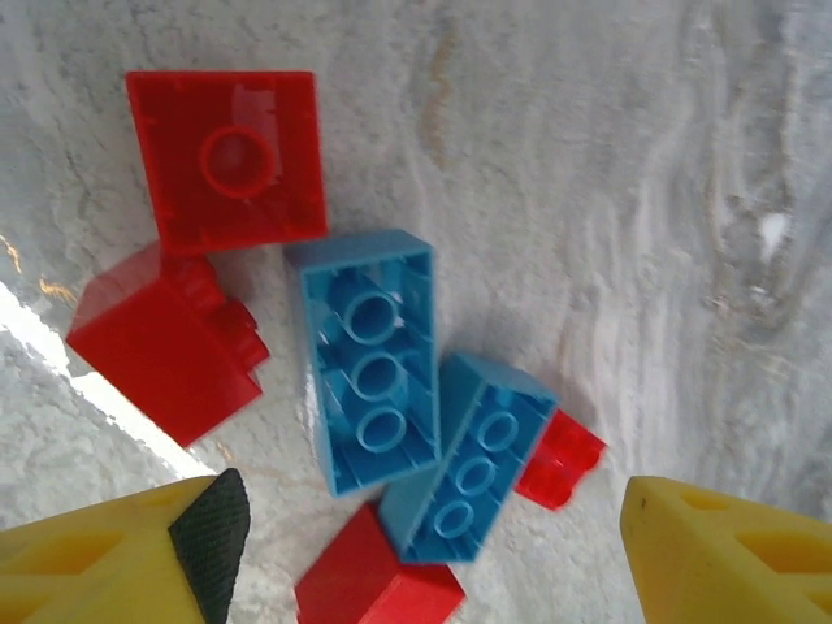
(1) To bring the red lego near column 229, row 139 into the middle of the view after focusing on the blue brick near column 362, row 286, should I tell the operator to pan left or right?
Solution: left
(2) If objects were handed over in order from the top of the image to the bottom, which of the blue brick near column 362, row 286 or the red lego near column 229, row 139 would be handed over last?
Solution: the blue brick
(3) After turning the picture upside down, would the blue brick near column 362, row 286 end up nearer the top edge than the red lego near column 229, row 139?
Solution: yes
(4) Suppose the picture is rotated 270 degrees counterclockwise. Is the red lego near column 229, row 139 then in the top or bottom half?
Solution: top
